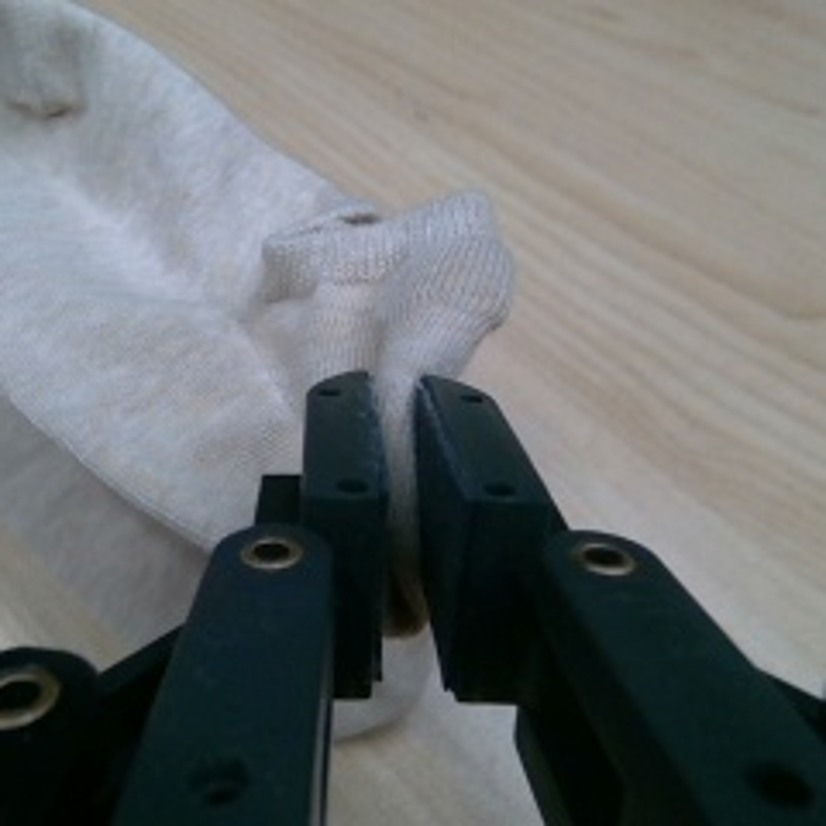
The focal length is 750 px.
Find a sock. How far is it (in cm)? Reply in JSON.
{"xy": [122, 277], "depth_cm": 13.6}
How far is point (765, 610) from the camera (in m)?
0.151
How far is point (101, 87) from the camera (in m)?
0.163
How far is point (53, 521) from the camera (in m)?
0.134
